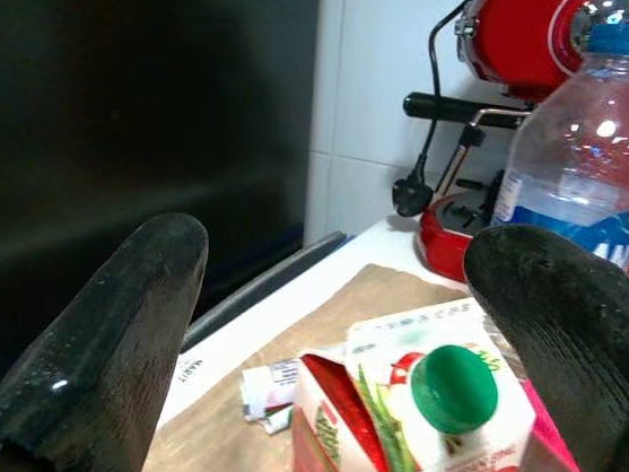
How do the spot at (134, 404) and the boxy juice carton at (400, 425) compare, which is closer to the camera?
Depth-wise, of the spot at (134, 404) and the boxy juice carton at (400, 425), the nearer is the spot at (134, 404).

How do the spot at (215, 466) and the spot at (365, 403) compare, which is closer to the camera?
Depth-wise, of the spot at (215, 466) and the spot at (365, 403), the nearer is the spot at (365, 403).

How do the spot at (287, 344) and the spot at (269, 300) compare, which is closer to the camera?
Depth-wise, of the spot at (287, 344) and the spot at (269, 300), the nearer is the spot at (287, 344).

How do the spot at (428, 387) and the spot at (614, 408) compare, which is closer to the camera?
Depth-wise, of the spot at (428, 387) and the spot at (614, 408), the nearer is the spot at (614, 408).

